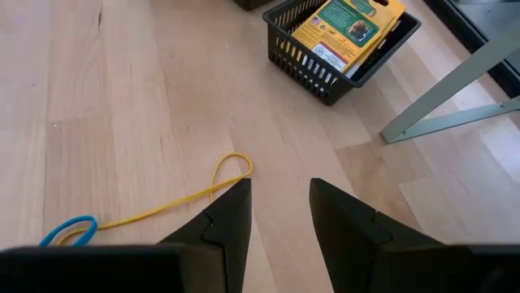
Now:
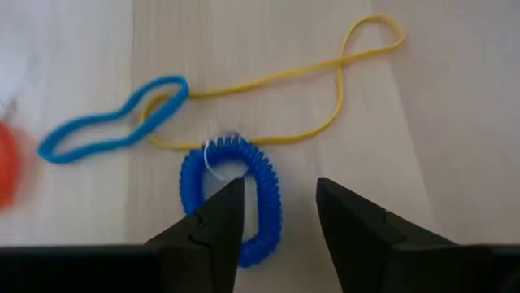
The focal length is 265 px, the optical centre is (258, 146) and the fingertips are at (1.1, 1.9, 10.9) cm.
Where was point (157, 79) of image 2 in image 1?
[69, 220]
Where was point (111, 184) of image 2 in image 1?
out of view
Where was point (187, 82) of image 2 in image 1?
[95, 220]
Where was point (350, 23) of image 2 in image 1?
[218, 159]
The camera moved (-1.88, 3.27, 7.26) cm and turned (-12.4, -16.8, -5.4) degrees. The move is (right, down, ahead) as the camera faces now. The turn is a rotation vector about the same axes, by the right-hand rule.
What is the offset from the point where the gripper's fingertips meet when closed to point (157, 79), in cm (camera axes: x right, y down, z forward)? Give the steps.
Same point in image 1: (69, 220)
Lens distortion: small
Corrected for the turn = (69, 220) rotated by (12.4, 16.8, 5.4) degrees = (169, 143)
Parallax in y = 143 - 79 = 64 px
Pixels from centre = 143 - 146 = -3 px
Depth = (focal length · move down - pixels from centre · move ahead) / parallax = (265 · 3.27 - (-3) · 7.26) / 64 = (866.55 - (-21.78)) / 64 = 888.33 / 64 = 13.9 cm
Right of the camera = (x - centre x) · depth / focal length = (157 - 258) · 13.9 / 265 = -5.3 cm
Down from the camera = (y - centre y) · depth / focal length = (79 - 146) · 13.9 / 265 = -3.5 cm
Offset = (right, down, depth) - fingertips = (-5.3, -3.5, 13.9) - (1.1, 1.9, 10.9) = (-6.4, -5.4, 3.0) cm
Is that point where the fingertips would close? no
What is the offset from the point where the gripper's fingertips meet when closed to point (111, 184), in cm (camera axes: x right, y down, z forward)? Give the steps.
Same point in image 1: out of view, so can't triangulate
Estimated depth ≈ 12.9 cm
Right of the camera = (x - centre x) · depth / focal length = (111 - 258) · 12.9 / 265 = -7.2 cm
Down from the camera = (y - centre y) · depth / focal length = (184 - 146) · 12.9 / 265 = 1.8 cm
Offset = (right, down, depth) - fingertips = (-7.2, 1.8, 12.9) - (1.1, 1.9, 10.9) = (-8.3, -0.1, 2.0) cm
Is that point where the fingertips would close? no
